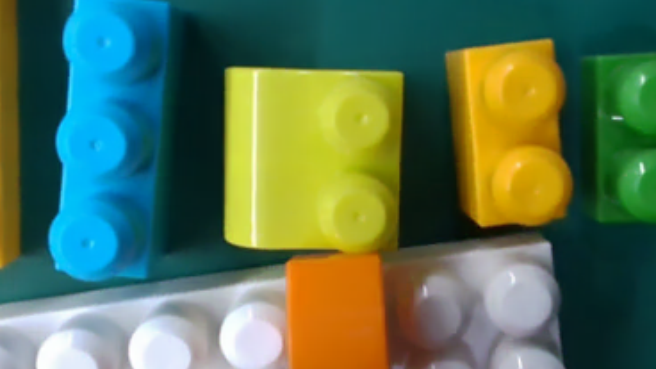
less depth (the spot at pixel (633,307) vs the spot at pixel (314,277)):
The spot at pixel (314,277)
point-to-point distance the spot at pixel (97,131)–the spot at pixel (314,277):
92 millimeters
the spot at pixel (633,307) / the spot at pixel (462,355) distance:
86 millimeters
viewer distance to the spot at pixel (97,131):
261 millimeters
the spot at pixel (129,191) distance from viewpoint:
279 millimeters
distance the spot at pixel (129,191) to the spot at pixel (549,68):
148 millimeters
the spot at pixel (264,13) depth from viewpoint:
312 millimeters
